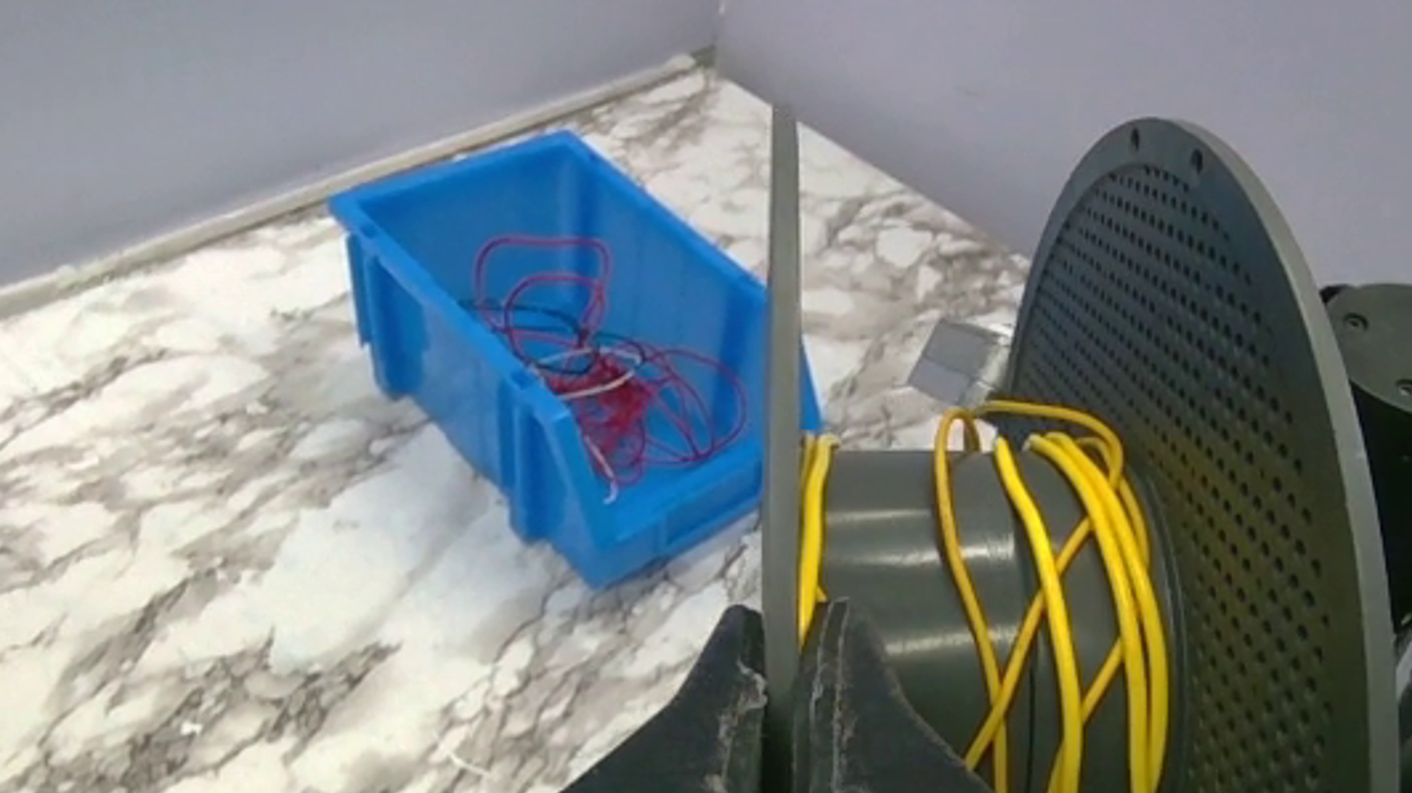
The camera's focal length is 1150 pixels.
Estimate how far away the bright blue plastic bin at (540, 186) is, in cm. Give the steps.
Actual size ≈ 25.7 cm
Edge pixels: (415, 173), (740, 516)
Apparent size = √((740 − 415)² + (516 − 173)²) = 473 px
Distance from the camera = focal length × actual size / apparent size = 1150 × 25.7 / 473 = 62.5 cm
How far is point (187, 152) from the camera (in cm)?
71.0
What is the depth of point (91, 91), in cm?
64.4
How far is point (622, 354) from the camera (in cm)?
69.0
